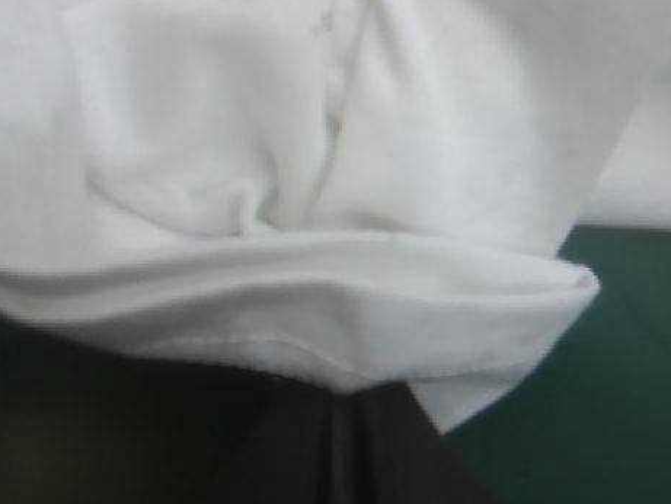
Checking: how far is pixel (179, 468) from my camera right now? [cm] Approximately 12.2 cm.
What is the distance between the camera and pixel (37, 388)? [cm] 11.8 cm from the camera.
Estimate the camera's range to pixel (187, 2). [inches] That's 4.4 in.
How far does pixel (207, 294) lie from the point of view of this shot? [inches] Looks like 4.3 in.
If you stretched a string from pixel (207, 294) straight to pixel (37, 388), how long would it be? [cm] Just about 3.4 cm.
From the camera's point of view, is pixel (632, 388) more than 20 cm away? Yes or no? no
